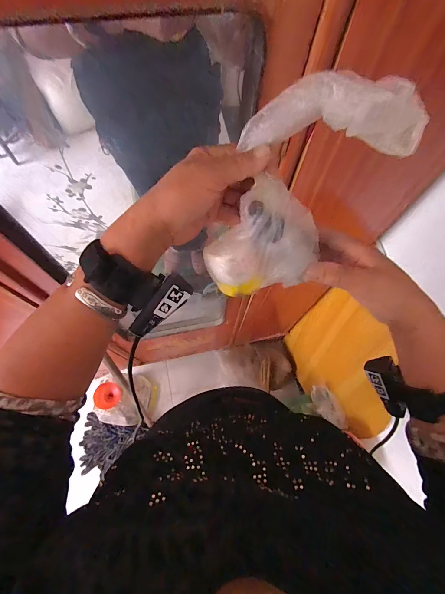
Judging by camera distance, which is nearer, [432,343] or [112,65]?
[432,343]

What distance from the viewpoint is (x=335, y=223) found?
24.26 inches

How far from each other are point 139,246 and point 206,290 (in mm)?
656

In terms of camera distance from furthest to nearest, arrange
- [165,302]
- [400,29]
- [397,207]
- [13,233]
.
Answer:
1. [397,207]
2. [13,233]
3. [400,29]
4. [165,302]

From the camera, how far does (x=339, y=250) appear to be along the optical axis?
0.30 m

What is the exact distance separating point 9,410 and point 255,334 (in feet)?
4.96

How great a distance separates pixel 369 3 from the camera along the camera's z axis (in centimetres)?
28.3

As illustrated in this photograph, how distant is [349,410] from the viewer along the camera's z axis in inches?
49.34

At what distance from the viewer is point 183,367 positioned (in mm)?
1806

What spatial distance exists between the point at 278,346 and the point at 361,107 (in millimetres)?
1551

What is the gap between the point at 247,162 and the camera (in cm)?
24.3

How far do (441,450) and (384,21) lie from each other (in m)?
0.44

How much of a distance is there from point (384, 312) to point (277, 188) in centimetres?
16.9

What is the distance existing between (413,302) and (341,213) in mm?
359

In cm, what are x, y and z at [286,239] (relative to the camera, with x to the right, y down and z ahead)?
(6.0, -5.3, 26.9)

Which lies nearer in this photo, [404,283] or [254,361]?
[404,283]

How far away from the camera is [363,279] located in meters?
0.27

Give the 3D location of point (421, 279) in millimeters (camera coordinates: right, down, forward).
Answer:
(510, -45, 741)

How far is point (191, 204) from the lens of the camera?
250 millimetres

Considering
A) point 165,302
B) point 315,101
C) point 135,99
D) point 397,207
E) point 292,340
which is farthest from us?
point 292,340

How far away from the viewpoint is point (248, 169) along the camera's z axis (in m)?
0.25

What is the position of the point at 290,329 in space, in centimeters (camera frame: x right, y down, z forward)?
(39.2, 18.7, 166.8)

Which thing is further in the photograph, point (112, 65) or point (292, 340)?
point (292, 340)
